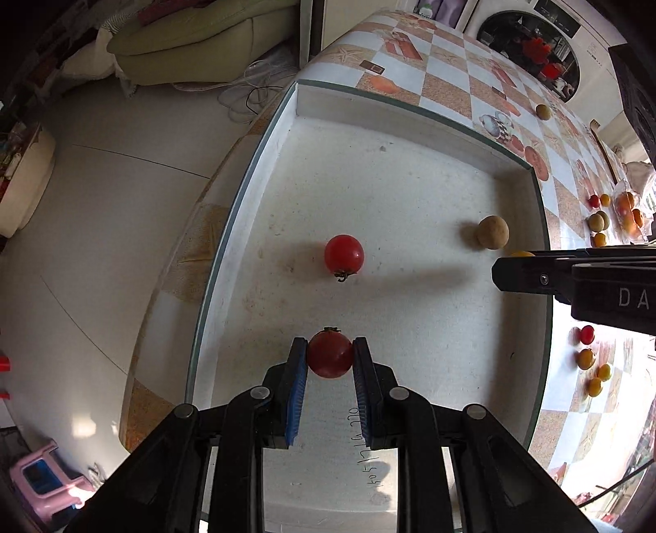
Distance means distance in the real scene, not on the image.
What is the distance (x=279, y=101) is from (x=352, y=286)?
16.7 centimetres

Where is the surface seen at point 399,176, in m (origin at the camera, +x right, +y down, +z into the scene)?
(0.048, -0.072, 0.163)

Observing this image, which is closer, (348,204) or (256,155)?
(256,155)

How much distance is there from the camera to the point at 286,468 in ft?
0.383

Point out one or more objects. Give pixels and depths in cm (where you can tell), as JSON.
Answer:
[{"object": "white tray", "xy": [411, 103]}, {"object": "tan round fruit", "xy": [492, 232], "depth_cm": 14.2}, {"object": "red cherry tomato", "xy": [329, 355], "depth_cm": 10.9}]

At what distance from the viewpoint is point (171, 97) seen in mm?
847

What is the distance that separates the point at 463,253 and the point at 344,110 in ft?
0.443

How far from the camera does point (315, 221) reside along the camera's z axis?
15.0 centimetres

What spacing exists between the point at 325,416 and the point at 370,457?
40 millimetres

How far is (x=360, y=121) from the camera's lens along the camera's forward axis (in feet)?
0.543

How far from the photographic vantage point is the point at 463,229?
0.523 ft

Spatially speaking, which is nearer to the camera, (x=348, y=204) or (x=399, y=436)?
(x=399, y=436)

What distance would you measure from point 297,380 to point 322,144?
15.3 centimetres

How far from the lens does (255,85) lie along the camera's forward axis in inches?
34.18

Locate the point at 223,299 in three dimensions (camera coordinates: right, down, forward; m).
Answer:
(-0.056, 0.011, 0.125)

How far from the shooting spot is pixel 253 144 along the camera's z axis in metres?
0.161

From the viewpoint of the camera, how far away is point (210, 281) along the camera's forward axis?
0.106 meters

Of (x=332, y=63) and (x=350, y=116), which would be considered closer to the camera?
(x=350, y=116)
